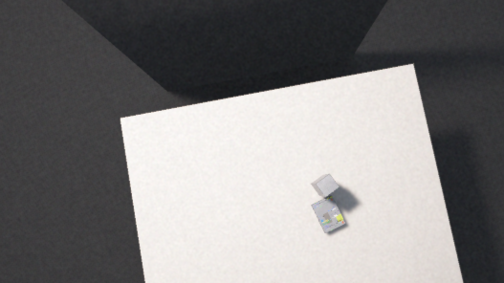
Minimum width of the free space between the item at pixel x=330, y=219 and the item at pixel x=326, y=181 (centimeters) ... 1.2 centimetres
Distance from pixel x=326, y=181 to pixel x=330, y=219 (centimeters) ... 14.7 centimetres
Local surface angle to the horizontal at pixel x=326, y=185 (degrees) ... 1°
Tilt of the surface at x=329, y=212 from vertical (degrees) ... 90°
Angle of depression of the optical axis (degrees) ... 84°
